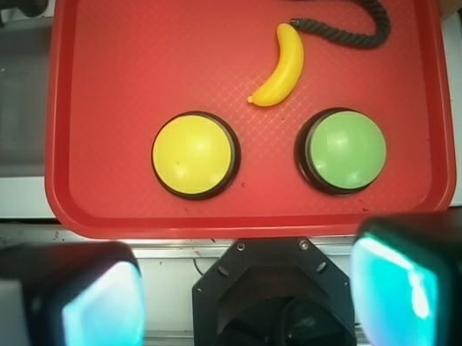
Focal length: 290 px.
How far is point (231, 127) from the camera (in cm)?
30.2
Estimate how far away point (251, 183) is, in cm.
29.8
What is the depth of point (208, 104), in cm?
30.4
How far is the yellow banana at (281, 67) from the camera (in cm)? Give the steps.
Actual size ~ 8.3 cm
Edges: (266, 106), (297, 32)
Size in pixels = sqrt((297 - 266)**2 + (106 - 32)**2) = 80 px
Depth = focal length * actual size / size in pixels = 290 * 8.3 / 80 = 30.1 cm
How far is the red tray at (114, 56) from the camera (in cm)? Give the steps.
Actual size ~ 41.6 cm
Edges: (48, 96), (447, 91)
Size in pixels = sqrt((447 - 48)**2 + (96 - 91)**2) = 399 px
Depth = focal length * actual size / size in pixels = 290 * 41.6 / 399 = 30.2 cm
